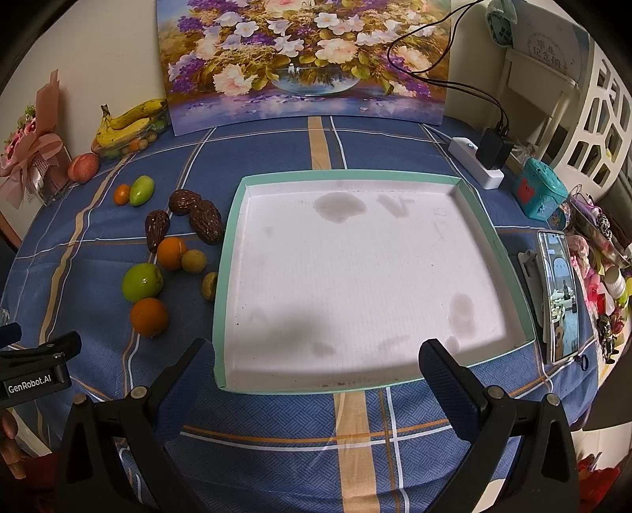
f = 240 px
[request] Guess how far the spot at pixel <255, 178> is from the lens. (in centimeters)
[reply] The spot at pixel <255, 178> lies at roughly 26.2 centimeters from the camera.
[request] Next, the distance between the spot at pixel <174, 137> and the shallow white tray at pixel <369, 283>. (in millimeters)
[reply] The shallow white tray at pixel <369, 283> lies at a distance from the spot at pixel <174, 137> of about 500 millimeters.
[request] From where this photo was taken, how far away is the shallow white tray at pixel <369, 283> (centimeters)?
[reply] The shallow white tray at pixel <369, 283> is at a depth of 22.2 centimeters.
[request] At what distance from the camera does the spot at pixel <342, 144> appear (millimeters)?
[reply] In this image, the depth of the spot at pixel <342, 144> is roughly 339 millimeters.
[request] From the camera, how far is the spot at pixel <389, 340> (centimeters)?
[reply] Seen from the camera, the spot at pixel <389, 340> lies at a depth of 19.4 centimeters.
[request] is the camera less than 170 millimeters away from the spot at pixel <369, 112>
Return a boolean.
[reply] false
